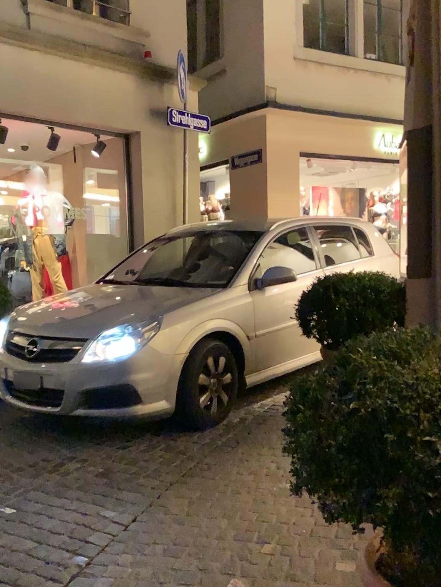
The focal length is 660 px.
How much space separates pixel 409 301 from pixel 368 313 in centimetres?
37

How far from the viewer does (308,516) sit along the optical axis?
3005mm

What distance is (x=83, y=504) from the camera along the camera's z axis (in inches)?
127

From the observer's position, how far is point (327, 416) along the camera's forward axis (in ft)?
5.13

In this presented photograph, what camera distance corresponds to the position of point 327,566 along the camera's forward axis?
8.36 feet

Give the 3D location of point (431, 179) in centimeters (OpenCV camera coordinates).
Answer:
(137, -74, 436)

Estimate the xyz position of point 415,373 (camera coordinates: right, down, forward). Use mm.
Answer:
(407, 167, 1390)

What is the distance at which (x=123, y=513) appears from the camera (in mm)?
3118

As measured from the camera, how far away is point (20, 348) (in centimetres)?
452

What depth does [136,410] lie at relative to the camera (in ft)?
13.7

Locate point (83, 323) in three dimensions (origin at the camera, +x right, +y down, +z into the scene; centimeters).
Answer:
(-91, 20, 442)

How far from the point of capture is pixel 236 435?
4294 millimetres

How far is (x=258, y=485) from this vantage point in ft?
11.2

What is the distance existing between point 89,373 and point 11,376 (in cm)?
73

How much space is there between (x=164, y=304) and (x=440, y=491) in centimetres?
337
